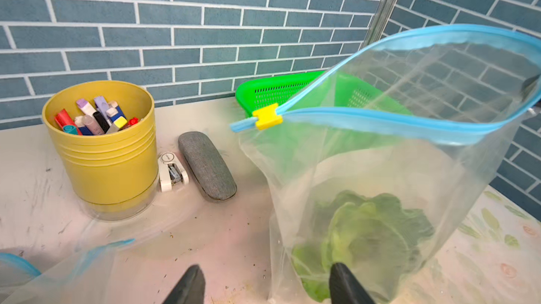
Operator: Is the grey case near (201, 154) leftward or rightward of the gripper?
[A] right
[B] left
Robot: [B] left
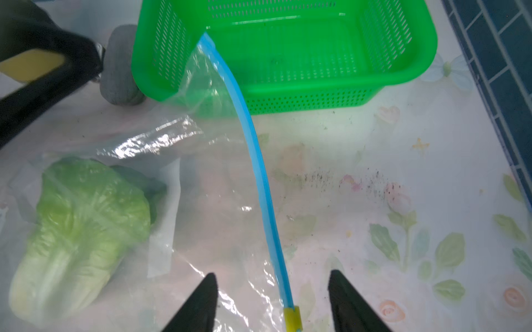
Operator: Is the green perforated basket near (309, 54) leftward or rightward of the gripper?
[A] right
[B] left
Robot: [A] right
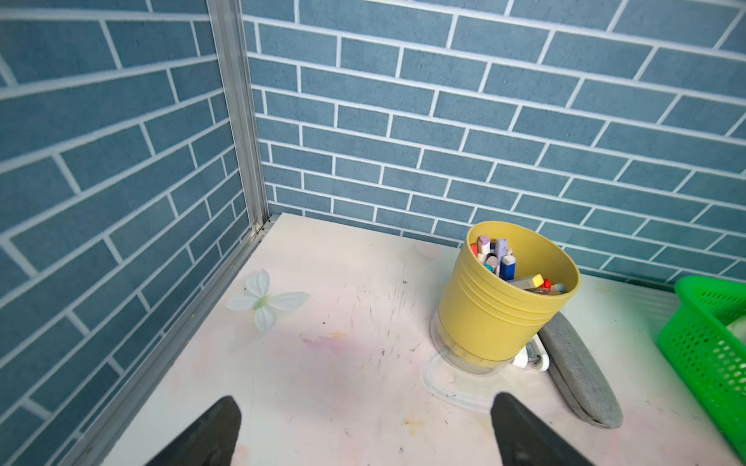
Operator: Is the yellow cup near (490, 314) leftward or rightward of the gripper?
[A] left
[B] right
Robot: [B] right
